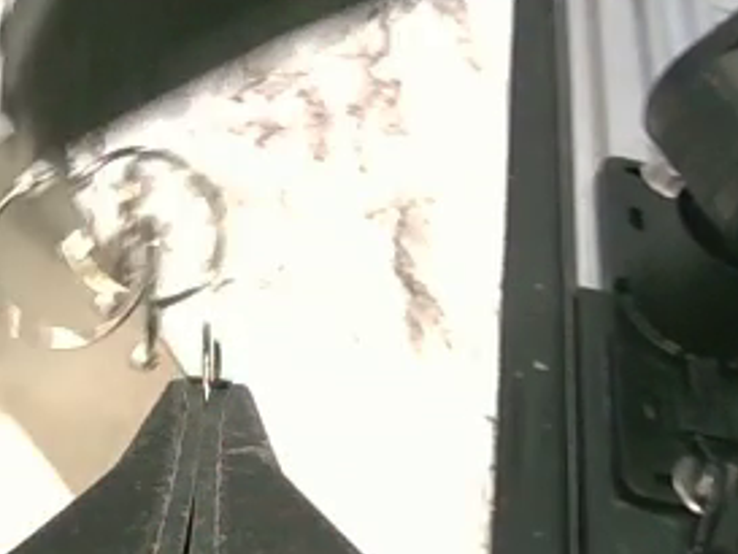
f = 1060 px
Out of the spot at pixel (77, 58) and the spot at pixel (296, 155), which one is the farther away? the spot at pixel (296, 155)
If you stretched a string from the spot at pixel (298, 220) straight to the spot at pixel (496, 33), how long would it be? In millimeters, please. 205 mm
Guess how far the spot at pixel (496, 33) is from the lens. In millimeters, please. 618 mm
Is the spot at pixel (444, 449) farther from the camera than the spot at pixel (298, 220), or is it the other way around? the spot at pixel (298, 220)
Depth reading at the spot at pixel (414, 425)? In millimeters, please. 421 mm
